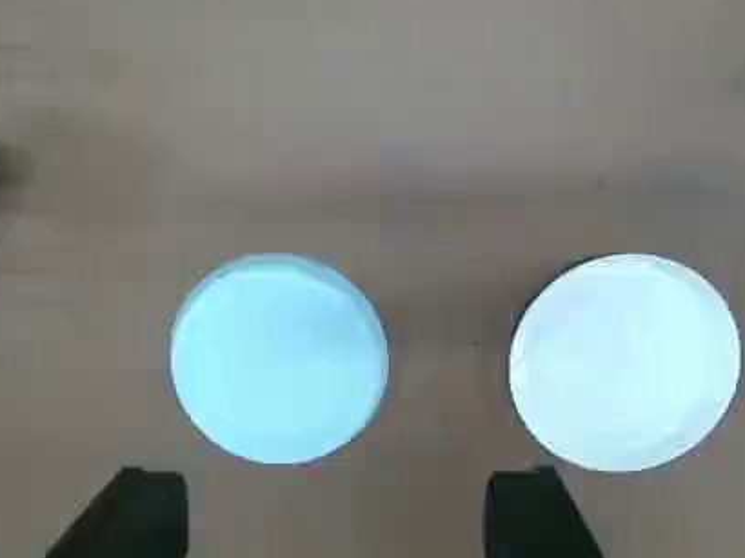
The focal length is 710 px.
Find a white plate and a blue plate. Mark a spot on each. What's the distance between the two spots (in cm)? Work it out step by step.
White plate: pixel (627, 358), depth ≈ 57.2 cm
Blue plate: pixel (280, 358), depth ≈ 54.5 cm
Offset in the image plane ≈ 27.9 cm
Depth offset = 57.2 - 54.5 = 2.7 cm
Straight-line distance = √(offset in the image plane² + depth offset²) = √(27.9² + 2.7²) = 28.0 cm
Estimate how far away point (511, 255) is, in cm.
56.8
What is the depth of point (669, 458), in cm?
58.5
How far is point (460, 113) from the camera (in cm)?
54.7
